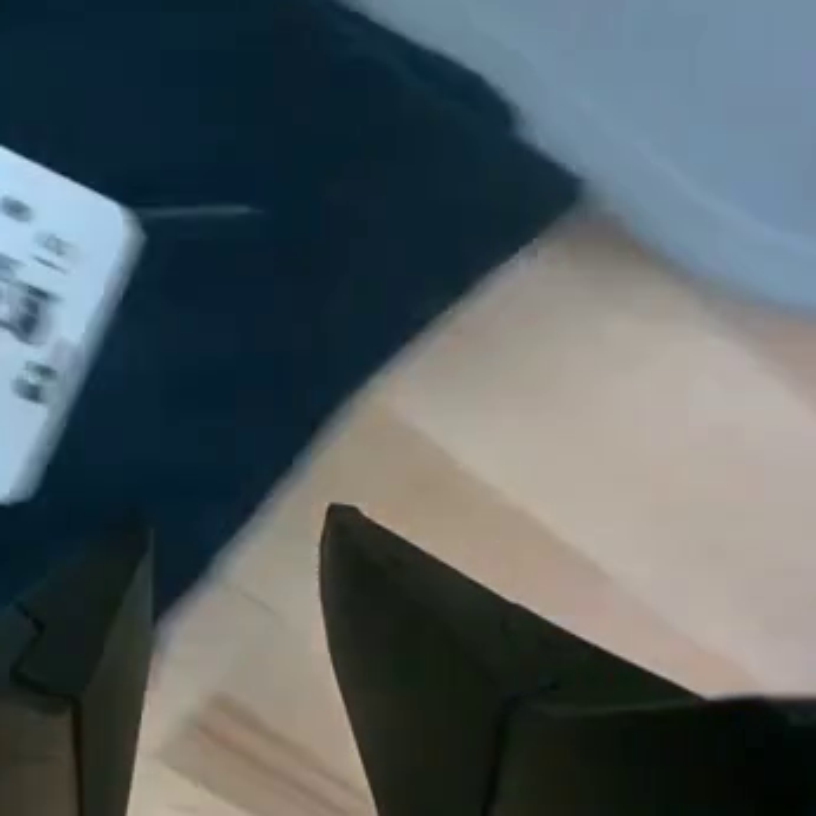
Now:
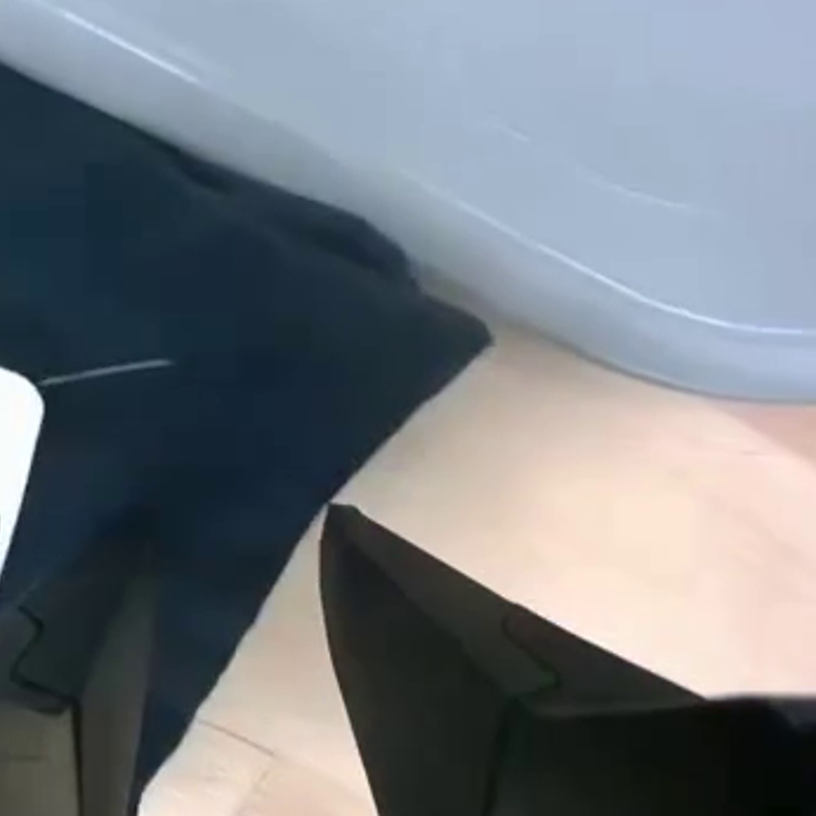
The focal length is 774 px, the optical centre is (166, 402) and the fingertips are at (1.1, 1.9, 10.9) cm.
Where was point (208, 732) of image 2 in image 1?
[220, 582]
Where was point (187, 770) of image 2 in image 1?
[195, 618]
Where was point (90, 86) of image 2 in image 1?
out of view
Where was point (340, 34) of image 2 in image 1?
out of view
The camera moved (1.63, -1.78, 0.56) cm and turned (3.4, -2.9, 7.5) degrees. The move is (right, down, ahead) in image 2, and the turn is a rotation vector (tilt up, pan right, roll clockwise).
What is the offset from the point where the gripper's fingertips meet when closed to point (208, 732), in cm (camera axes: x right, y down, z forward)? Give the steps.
Match in image 1: (220, 582)
Lens distortion: small
With the camera's turn undone = (220, 582) rotated by (-3.4, 2.9, -7.5) degrees = (287, 621)
Shift in y = 621 - 732 = -111 px
Pixels from centre = 621 - 402 = 219 px
Depth = (focal length × move down - pixels from centre × move ahead) / shift = (774 × (-1.78) - 219 × 0.56) / (-111) = (-1377.72 - 122.64) / (-111) = -1500.36 / (-111) = 13.5 cm
Right of the camera = (x - centre x) × depth / focal length = (208 - 166) × 13.5 / 774 = 0.7 cm
Down from the camera = (y - centre y) × depth / focal length = (732 - 402) × 13.5 / 774 = 5.8 cm
From the fingertips = (right, down, depth) - fingertips = (0.7, 5.8, 13.5) - (1.1, 1.9, 10.9) = (-0.4, 3.9, 2.6) cm
Would closing now pinch that exact spot? no
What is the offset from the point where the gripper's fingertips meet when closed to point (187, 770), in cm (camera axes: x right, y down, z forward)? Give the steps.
Match in image 1: (195, 618)
Lens distortion: small
With the camera's turn undone = (195, 618) rotated by (-3.4, 2.9, -7.5) degrees = (267, 661)
Shift in y = 661 - 770 = -109 px
Pixels from centre = 661 - 402 = 259 px
Depth = (focal length × move down - pixels from centre × move ahead) / shift = (774 × (-1.78) - 259 × 0.56) / (-109) = (-1377.72 - 145.04) / (-109) = -1522.76 / (-109) = 14.0 cm
Right of the camera = (x - centre x) × depth / focal length = (187 - 166) × 14.0 / 774 = 0.4 cm
Down from the camera = (y - centre y) × depth / focal length = (770 - 402) × 14.0 / 774 = 6.7 cm
From the fingertips = (right, down, depth) - fingertips = (0.4, 6.7, 14.0) - (1.1, 1.9, 10.9) = (-0.7, 4.8, 3.1) cm
Would closing now pinch that exact spot? no
